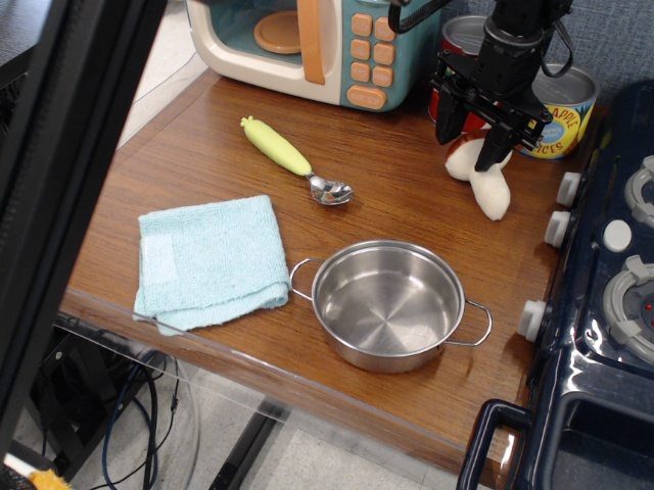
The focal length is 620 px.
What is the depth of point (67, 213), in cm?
17.1
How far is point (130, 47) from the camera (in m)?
0.164
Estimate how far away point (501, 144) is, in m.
0.461
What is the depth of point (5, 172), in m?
0.167
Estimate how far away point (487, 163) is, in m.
0.481
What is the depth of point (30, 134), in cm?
16.2
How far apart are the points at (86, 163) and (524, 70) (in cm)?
36.1
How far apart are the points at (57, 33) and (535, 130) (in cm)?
36.2
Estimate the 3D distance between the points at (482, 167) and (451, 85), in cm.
6.9
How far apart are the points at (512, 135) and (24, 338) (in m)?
0.369
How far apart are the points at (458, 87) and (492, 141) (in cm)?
5.0
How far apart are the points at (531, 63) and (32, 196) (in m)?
0.382
